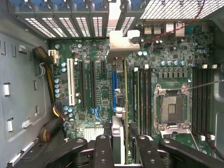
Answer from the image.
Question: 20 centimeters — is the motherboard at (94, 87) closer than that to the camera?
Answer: no

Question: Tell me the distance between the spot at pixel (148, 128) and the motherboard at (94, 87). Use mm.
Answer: It's about 137 millimeters.

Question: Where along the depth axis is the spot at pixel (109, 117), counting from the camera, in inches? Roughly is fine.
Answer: It's about 11 inches away.

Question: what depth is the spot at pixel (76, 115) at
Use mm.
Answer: About 269 millimeters.

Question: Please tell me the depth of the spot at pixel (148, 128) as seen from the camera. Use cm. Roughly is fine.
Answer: About 28 centimeters.

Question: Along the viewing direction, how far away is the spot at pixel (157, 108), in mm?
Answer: Roughly 277 millimeters from the viewpoint.

